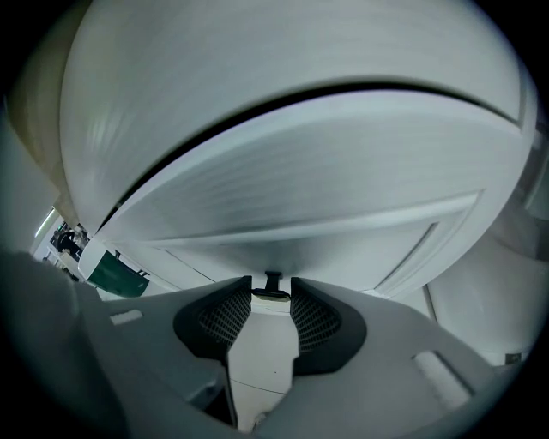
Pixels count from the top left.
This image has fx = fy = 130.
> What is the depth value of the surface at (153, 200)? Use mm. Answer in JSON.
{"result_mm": 93}
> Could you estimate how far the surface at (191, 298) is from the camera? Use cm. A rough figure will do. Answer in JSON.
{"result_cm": 6}
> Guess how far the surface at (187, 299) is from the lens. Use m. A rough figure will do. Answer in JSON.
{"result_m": 0.06}
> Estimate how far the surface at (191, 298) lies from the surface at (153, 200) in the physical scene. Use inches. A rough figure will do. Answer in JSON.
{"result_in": 4}
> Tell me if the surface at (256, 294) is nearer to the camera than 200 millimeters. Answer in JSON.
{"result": true}
